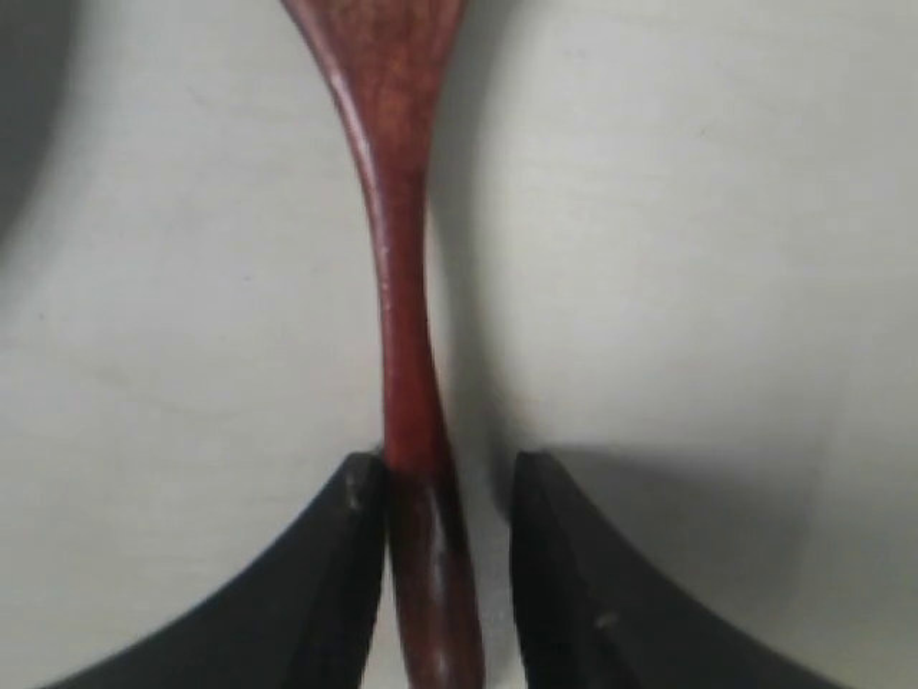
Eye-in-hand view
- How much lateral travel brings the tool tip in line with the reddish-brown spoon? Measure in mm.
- 9 mm to the left
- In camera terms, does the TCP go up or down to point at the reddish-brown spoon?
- up
